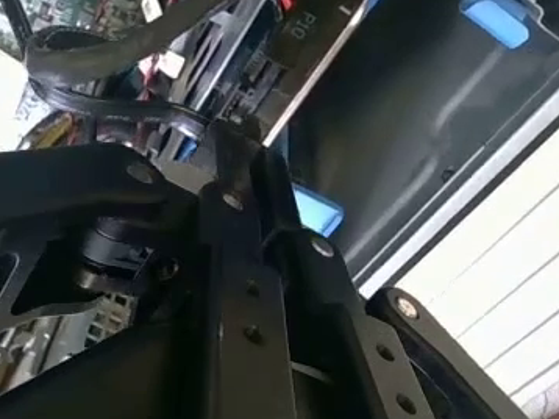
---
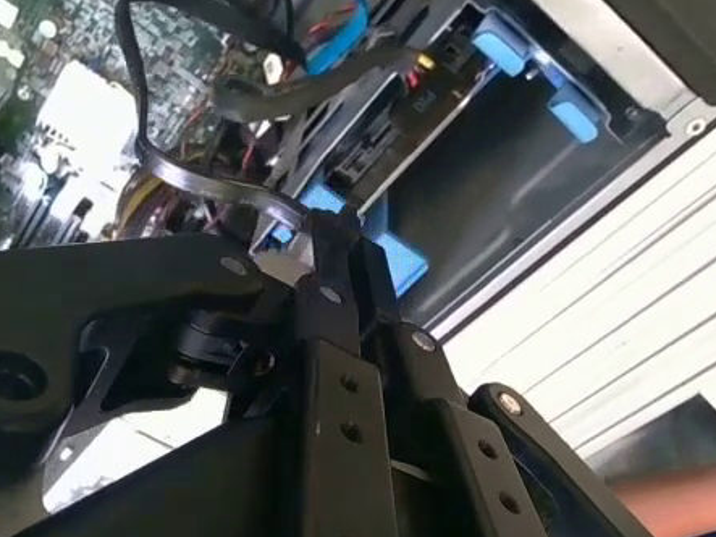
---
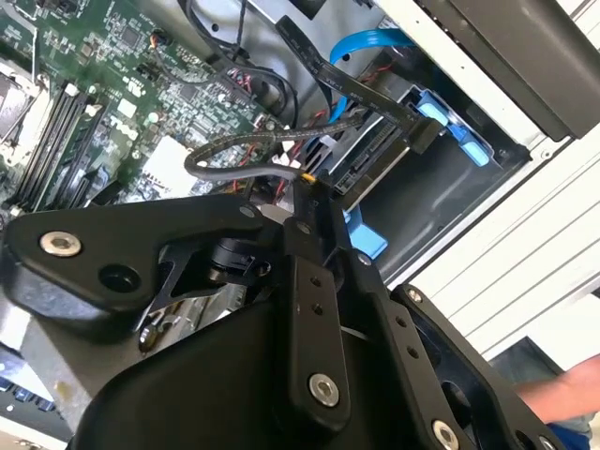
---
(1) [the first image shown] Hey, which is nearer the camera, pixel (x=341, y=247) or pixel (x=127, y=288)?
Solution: pixel (x=127, y=288)
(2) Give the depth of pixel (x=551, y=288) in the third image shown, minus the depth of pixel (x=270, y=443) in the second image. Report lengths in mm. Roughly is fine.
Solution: 327
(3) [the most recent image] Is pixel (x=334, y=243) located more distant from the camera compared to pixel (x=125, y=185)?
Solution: No
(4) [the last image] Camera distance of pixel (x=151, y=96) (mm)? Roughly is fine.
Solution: 325
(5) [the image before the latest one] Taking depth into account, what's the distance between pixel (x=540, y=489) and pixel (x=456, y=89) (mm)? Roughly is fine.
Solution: 128
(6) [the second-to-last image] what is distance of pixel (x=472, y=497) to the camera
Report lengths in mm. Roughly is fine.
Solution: 84
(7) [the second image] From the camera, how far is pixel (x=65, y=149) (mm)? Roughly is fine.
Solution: 358
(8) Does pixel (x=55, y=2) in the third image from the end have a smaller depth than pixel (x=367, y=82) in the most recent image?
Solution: No
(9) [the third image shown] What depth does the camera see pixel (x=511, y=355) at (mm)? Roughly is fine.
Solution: 754
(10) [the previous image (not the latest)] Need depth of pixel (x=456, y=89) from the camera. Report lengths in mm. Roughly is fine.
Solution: 198
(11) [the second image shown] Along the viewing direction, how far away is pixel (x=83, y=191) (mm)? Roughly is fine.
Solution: 374
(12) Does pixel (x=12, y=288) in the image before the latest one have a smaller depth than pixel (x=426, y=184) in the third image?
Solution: Yes
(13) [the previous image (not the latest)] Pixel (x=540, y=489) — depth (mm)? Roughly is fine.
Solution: 108
